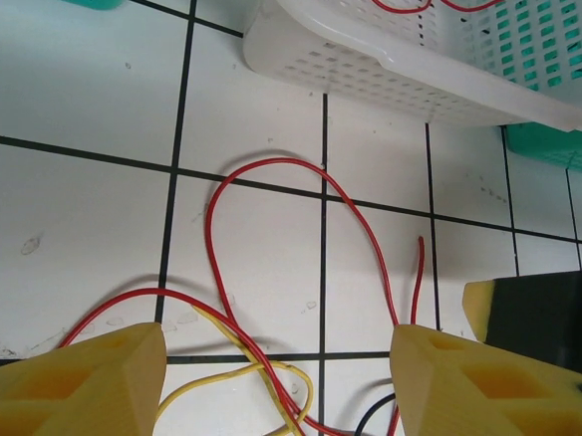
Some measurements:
(1) The green basket at pixel <564, 149> sits toward which compass direction, east or west, if this photo was taken with the camera level and looking north? Format: JSON
Solution: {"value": "east"}
(2) If the camera pans steadily, which direction, right or left, keeps the white basket at pixel <436, 65> in view the longest? Format: JSON
Solution: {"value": "right"}
